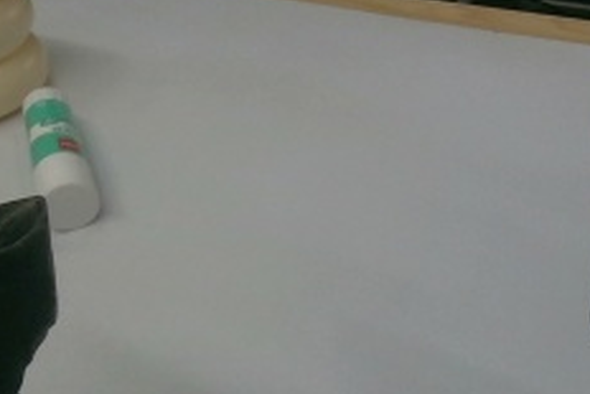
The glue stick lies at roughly 9 inches from the camera.
